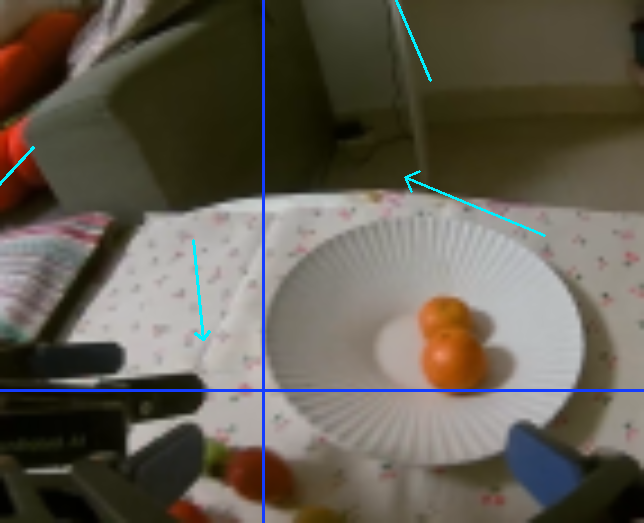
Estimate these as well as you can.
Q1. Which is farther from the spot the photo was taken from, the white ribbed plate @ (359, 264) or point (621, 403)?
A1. white ribbed plate @ (359, 264)

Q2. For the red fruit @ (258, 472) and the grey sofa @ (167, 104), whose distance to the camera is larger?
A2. grey sofa

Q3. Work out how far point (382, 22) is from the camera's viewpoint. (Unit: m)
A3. 1.109

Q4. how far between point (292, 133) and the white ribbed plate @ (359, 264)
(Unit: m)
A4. 0.653

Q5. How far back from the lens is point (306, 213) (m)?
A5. 0.488

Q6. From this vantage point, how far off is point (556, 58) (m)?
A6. 1.121

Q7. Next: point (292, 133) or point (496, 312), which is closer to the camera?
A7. point (496, 312)

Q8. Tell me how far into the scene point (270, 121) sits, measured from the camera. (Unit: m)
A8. 0.843

